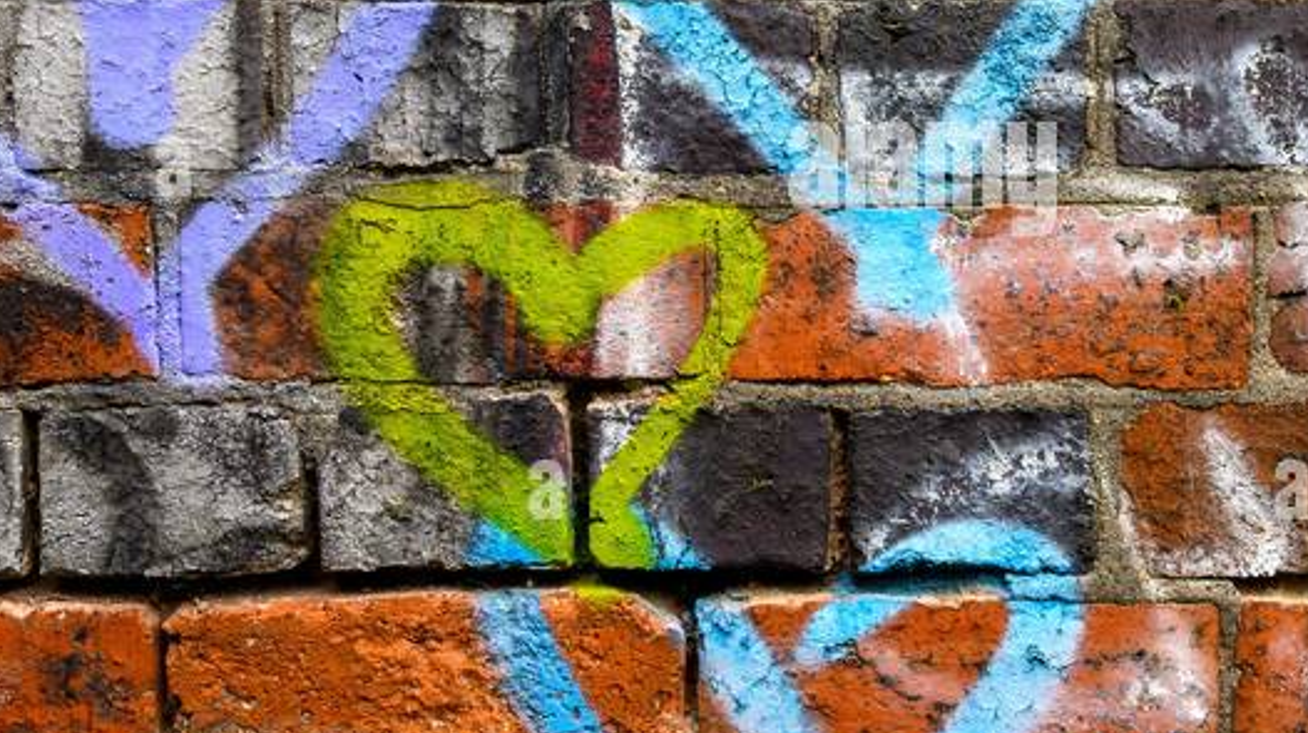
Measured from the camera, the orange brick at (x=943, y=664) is 133.9 centimeters away.
